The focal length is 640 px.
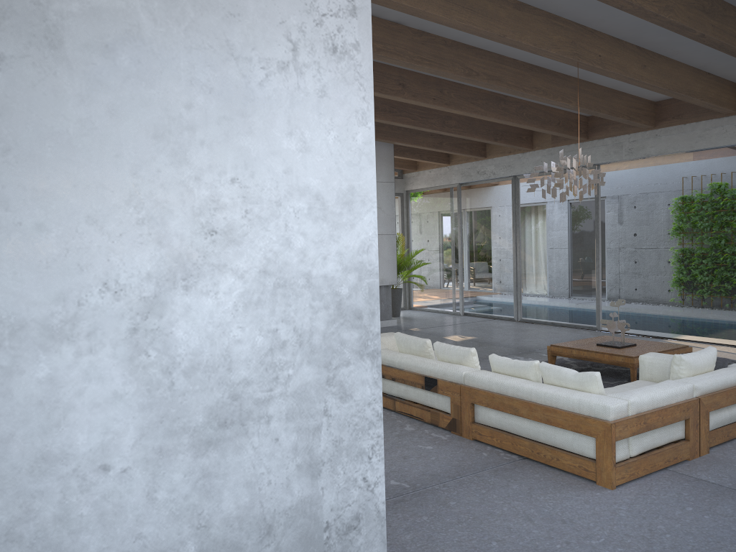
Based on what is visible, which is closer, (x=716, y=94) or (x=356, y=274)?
(x=356, y=274)

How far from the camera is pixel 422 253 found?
46.8 ft

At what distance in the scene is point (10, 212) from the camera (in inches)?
52.8

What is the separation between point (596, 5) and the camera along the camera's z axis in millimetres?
6155

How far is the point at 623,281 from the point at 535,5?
32.9 ft

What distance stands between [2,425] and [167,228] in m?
0.55

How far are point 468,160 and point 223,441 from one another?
38.4 ft

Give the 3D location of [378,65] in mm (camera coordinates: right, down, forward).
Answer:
(132, -2662, 8071)

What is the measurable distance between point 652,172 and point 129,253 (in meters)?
14.5

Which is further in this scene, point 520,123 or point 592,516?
point 520,123

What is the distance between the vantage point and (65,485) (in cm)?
141

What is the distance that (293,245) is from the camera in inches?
67.2

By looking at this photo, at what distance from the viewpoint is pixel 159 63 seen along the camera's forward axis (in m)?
1.50

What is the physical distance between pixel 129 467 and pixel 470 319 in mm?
11390

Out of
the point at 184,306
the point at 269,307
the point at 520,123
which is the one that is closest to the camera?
the point at 184,306

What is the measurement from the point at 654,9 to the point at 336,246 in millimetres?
4856

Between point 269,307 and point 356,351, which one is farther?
point 356,351

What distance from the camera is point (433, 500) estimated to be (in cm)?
386

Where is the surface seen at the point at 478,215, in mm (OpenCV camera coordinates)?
(2221, -1223, 12830)

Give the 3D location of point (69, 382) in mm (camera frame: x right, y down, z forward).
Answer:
(-662, 237, 1413)

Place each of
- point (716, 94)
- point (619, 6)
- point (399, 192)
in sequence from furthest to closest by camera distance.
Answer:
point (399, 192)
point (716, 94)
point (619, 6)

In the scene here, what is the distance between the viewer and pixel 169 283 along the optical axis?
1.53m

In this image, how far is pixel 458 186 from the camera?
13.1 m
